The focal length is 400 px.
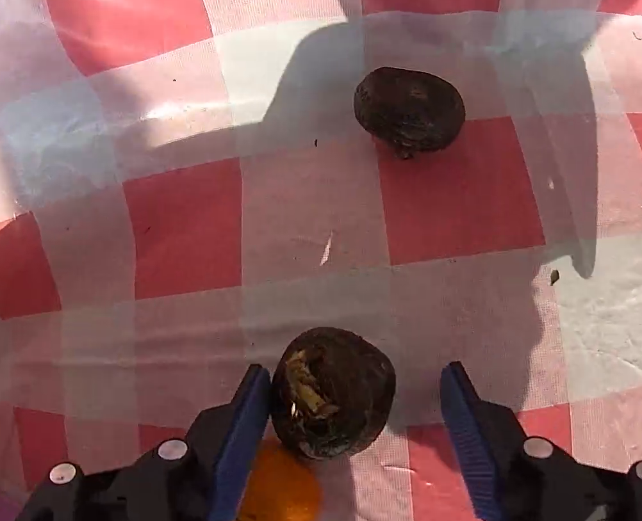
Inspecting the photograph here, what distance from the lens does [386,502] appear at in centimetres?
11.4

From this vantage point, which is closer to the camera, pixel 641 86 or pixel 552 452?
pixel 552 452

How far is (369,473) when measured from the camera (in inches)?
4.66

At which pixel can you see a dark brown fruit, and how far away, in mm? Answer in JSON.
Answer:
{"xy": [333, 394], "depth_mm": 108}

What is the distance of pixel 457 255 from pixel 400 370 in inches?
1.73

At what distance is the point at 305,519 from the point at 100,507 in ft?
0.202

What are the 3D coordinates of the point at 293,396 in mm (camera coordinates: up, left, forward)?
(-40, 8, 111)

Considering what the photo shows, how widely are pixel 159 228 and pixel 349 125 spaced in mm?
92

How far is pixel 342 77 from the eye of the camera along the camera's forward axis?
14.7cm

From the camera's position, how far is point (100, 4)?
10.1cm

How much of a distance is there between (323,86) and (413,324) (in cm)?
9.9

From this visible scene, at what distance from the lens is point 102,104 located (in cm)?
13.7

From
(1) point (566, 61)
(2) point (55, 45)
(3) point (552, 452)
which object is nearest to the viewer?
(3) point (552, 452)

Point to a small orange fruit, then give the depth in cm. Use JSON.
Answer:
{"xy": [275, 503], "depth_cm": 9.7}

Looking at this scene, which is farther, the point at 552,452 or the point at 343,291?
the point at 343,291

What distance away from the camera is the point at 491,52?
0.139 metres

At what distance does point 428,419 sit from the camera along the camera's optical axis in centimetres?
11.8

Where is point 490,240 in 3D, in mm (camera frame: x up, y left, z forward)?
(7, -58, 127)

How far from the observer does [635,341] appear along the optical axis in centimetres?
10.3
